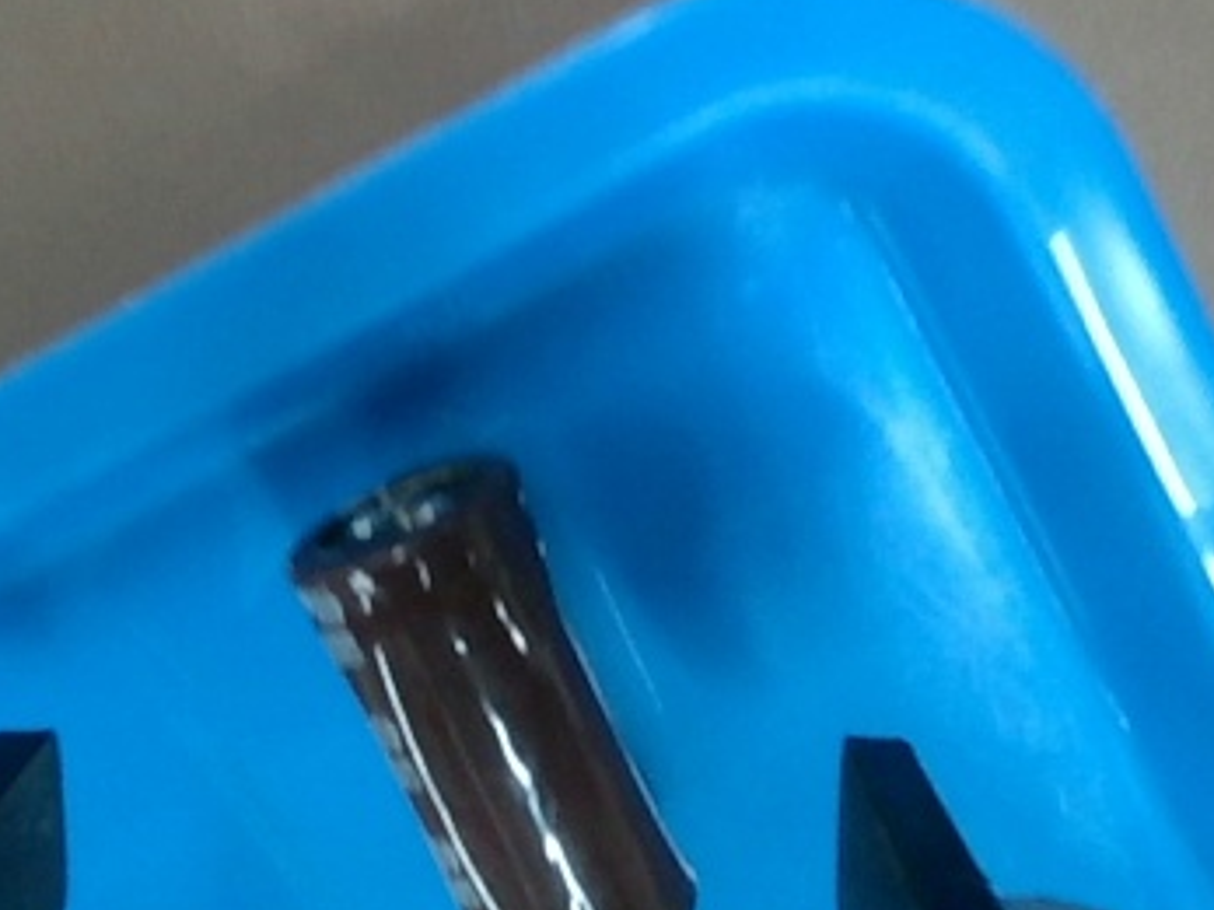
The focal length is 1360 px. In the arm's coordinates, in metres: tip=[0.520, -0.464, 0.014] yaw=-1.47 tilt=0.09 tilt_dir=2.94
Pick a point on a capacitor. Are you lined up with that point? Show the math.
Capacitor: pixel (495, 726)
Where the gripper would land: (450, 814)
Offset right in the picture ~ 0.007 m
Offset up in the picture ~ 0.016 m
Picture right, in the arm's axes = (cos(yaw), sin(yaw)) = (cos(-1.47), sin(-1.47)) = (0.101, -0.995)
Picture up, in the arm's axes = (-sin(yaw), cos(yaw)) = (0.995, 0.101)
Move = offset right * picture right + offset up * picture up = 0.007 * (0.101, -0.995) + 0.016 * (0.995, 0.101) = (0.017, -0.005) m
New position = tip + move = (0.520, -0.464) + (0.017, -0.005) = (0.537, -0.469) m
Distance to move = sqrt(0.017**2 + (-0.005)**2) = 0.018 m
Lined up (within 0.02 m)? 0.018 < 0.02, so yes
